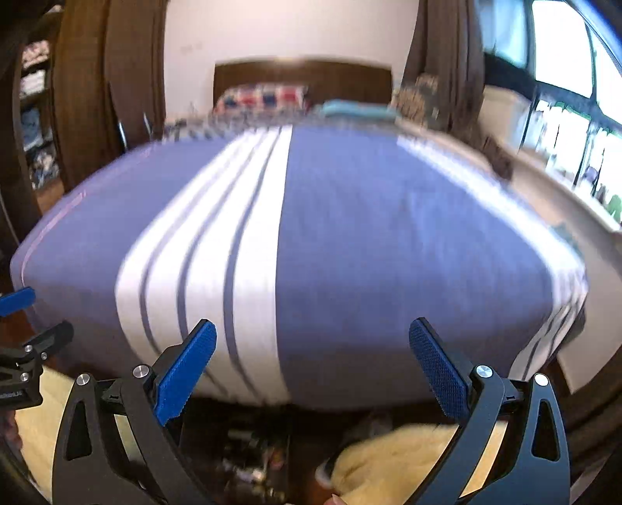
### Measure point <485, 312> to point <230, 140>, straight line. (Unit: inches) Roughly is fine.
37 in or so.

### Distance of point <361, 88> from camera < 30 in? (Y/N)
N

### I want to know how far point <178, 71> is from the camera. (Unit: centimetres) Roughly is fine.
Around 144 cm.

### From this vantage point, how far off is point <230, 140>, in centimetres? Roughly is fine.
That's 81 cm.

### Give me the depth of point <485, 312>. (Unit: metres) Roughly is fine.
The depth is 0.23 m.

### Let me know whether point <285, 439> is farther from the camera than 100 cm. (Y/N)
N

